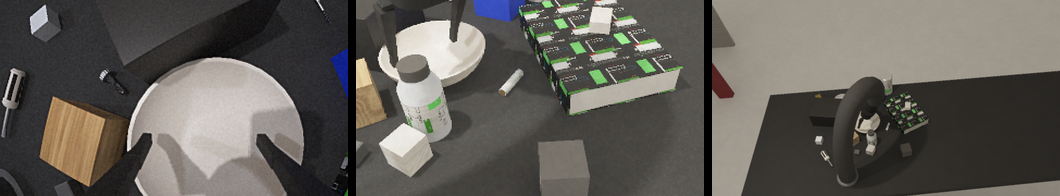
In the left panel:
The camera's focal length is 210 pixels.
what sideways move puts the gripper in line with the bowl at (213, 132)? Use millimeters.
right 9
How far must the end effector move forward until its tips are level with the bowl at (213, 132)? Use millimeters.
28
